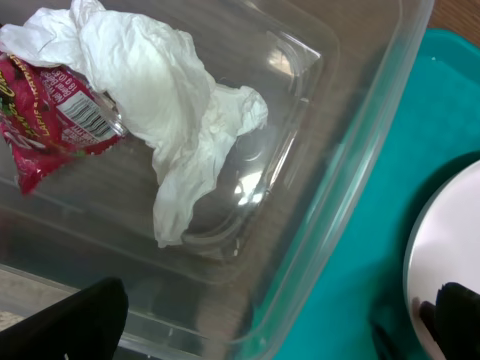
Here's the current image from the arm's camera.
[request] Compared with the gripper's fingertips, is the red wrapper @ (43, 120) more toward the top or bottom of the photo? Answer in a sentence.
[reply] The red wrapper @ (43, 120) is nearer the top of the photo than the gripper's fingertips.
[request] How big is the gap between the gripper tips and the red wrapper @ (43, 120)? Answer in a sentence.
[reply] Distance is 0.154 m.
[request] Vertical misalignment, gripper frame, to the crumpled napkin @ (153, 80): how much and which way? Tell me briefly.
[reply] Looks like 0.047 m up.
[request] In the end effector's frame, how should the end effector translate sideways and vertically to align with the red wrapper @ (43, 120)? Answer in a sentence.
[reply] It's 0.122 m left and 0.028 m up.
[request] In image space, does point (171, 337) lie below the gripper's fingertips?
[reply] Yes.
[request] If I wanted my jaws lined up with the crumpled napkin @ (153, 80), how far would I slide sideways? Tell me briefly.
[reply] About 0.062 m left.
